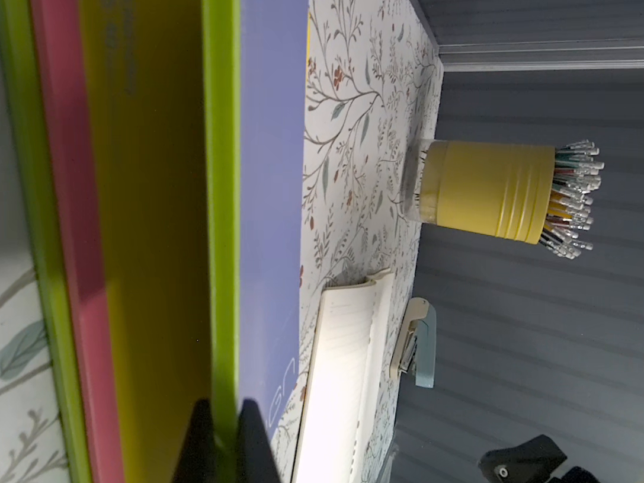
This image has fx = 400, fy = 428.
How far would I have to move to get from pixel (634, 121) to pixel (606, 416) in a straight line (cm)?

47.3 centimeters

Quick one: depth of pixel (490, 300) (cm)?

89.2 centimeters

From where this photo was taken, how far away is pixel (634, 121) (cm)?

77.7 centimeters

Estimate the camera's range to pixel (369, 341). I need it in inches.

18.4 inches

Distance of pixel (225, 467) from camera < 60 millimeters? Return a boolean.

False

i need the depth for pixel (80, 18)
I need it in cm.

7.9 centimeters

